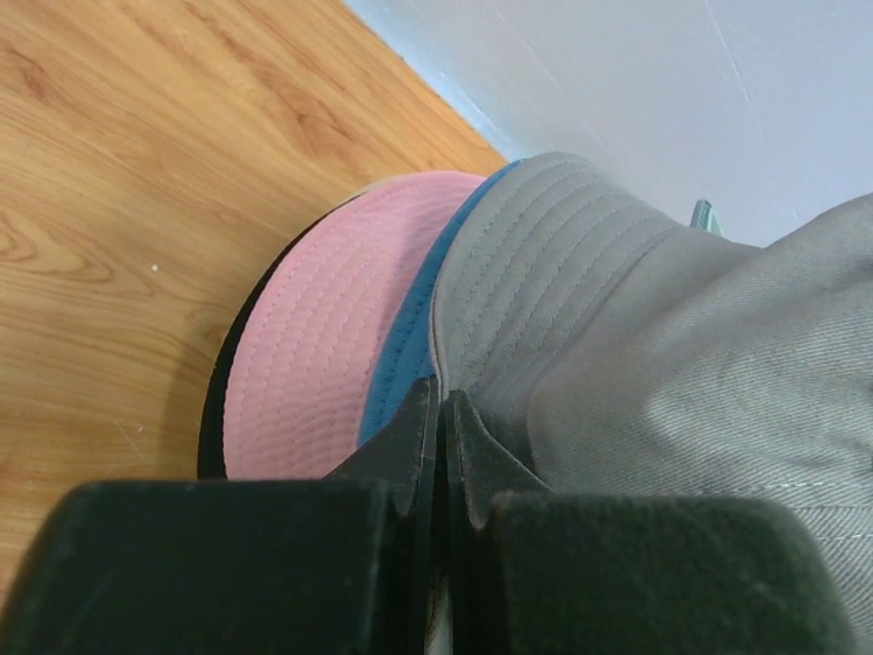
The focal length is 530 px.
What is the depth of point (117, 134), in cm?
26.1
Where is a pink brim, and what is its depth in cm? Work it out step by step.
Position in the image: (325, 310)
Edges: (266, 285), (383, 341)
Span in pixels = √((383 − 266)² + (341 − 285)²) = 130 px
Real span ≈ 4.3 cm
Depth = focal length × real span / span in pixels = 530 × 4.3 / 130 = 17.5 cm
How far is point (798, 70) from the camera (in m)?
0.54
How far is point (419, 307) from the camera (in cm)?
16.3
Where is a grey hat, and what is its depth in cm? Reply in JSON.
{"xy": [641, 354], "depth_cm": 13.3}
